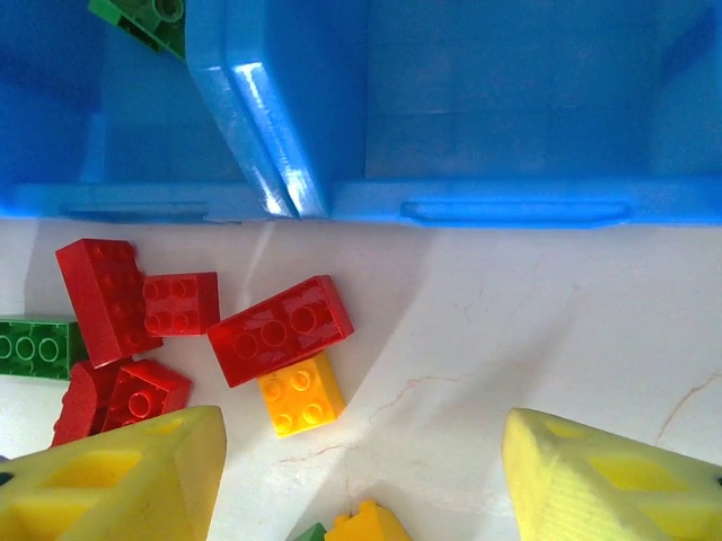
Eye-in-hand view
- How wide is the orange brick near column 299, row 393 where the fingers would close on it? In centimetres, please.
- The orange brick near column 299, row 393: about 3.5 cm.
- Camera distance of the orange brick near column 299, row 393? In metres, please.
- Looks like 0.208 m.
